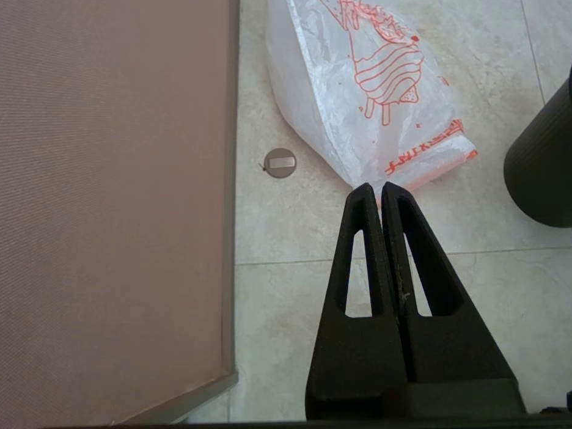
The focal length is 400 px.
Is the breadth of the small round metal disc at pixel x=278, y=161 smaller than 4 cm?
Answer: No.
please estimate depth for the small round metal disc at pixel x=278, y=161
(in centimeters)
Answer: 73.0 cm.
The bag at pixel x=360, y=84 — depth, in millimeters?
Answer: 675 mm.
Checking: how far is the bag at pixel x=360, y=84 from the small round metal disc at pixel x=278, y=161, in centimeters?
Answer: 20.0 cm.
